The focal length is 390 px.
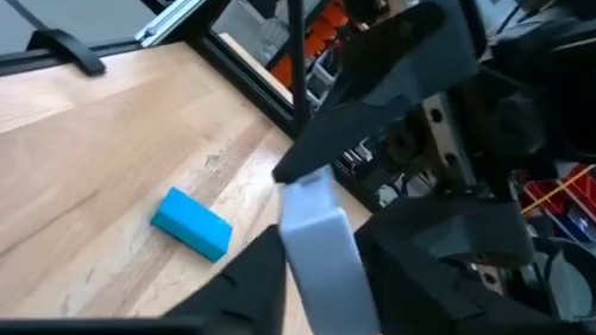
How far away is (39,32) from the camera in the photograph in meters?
0.34

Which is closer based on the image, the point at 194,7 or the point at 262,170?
the point at 262,170

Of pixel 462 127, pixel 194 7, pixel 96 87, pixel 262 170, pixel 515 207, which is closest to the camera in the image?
pixel 515 207

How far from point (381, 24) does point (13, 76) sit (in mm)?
286

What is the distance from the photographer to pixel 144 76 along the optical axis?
1.380 ft

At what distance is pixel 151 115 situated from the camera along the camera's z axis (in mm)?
379

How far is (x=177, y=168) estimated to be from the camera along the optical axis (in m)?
0.35

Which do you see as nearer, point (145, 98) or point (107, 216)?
point (107, 216)

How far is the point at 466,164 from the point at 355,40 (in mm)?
69

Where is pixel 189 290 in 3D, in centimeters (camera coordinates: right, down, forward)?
(-7.7, 8.7, 26.8)

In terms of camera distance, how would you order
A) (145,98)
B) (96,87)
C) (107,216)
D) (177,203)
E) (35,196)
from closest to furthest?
(35,196) < (107,216) < (177,203) < (96,87) < (145,98)

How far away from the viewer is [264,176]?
458mm

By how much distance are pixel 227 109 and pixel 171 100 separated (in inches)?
3.78

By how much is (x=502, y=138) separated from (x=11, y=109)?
0.31 meters

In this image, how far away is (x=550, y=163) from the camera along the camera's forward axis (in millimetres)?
148

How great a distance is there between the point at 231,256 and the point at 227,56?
391 mm

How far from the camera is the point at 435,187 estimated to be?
181 millimetres

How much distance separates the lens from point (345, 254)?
91mm

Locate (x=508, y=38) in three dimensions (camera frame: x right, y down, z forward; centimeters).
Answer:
(8.1, -4.9, 14.9)

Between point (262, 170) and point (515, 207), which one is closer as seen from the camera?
point (515, 207)

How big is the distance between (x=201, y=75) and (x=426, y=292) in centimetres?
50.8

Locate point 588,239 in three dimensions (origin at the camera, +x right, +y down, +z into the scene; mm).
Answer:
(3212, 798, 4287)

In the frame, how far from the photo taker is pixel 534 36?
0.479 feet
